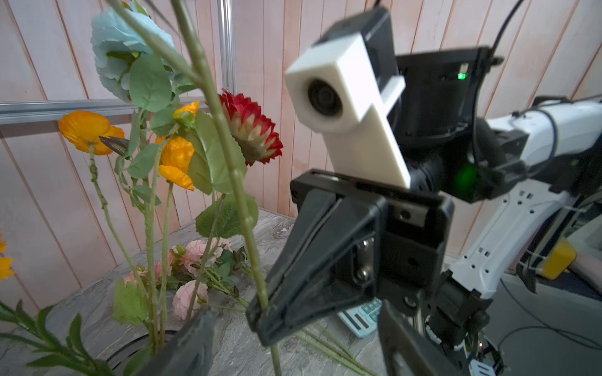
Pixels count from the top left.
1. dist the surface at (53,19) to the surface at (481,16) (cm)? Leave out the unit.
86.4
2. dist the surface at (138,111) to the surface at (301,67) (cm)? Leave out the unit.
19.4
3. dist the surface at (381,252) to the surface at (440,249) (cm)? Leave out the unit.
3.0
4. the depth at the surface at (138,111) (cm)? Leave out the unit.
20.3
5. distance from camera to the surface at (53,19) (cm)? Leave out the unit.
37.9
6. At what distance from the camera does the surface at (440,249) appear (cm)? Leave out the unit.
11.2
